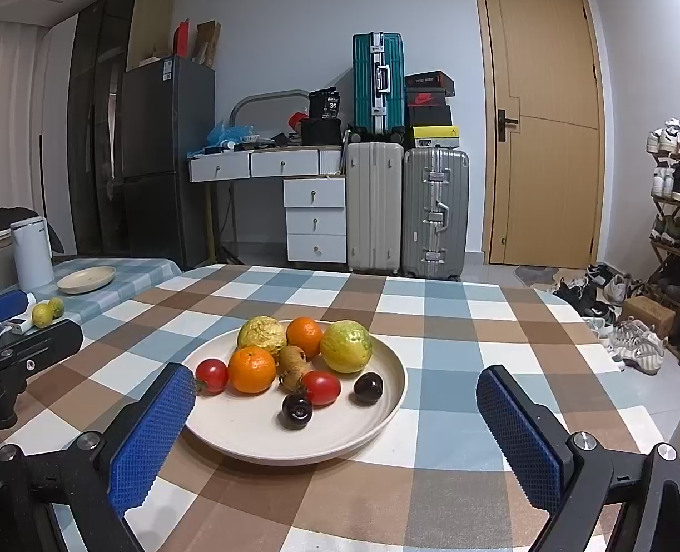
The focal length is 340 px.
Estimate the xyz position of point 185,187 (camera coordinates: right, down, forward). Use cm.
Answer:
(-118.2, -68.0, 236.3)

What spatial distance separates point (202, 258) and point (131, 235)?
705 millimetres

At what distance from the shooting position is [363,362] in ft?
1.04

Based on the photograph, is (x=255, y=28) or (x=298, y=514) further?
(x=255, y=28)

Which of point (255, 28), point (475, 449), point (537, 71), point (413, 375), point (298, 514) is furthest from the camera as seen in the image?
point (255, 28)

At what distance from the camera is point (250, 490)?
0.641 feet

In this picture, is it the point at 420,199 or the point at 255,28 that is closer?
the point at 420,199

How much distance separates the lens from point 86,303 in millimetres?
718

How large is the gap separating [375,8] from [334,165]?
65.73 inches

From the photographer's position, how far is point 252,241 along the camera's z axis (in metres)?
2.92

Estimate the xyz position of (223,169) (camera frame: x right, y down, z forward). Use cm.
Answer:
(-81.3, -74.0, 220.3)

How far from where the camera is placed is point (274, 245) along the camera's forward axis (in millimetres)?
2877

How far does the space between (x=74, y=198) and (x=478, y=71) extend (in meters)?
4.00

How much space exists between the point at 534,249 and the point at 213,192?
9.266 feet

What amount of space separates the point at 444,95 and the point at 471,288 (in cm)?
200.5

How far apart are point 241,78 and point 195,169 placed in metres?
1.11

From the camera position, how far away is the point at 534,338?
0.39 m

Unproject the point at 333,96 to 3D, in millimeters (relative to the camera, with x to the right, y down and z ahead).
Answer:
(-38, -1168, 2006)

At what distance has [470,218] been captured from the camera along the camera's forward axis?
2739mm

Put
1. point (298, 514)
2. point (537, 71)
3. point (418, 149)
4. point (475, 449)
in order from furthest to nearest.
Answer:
1. point (537, 71)
2. point (418, 149)
3. point (475, 449)
4. point (298, 514)

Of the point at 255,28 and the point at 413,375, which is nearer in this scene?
the point at 413,375

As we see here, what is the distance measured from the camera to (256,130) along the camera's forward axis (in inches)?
104.19

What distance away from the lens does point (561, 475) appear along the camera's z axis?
5.6cm
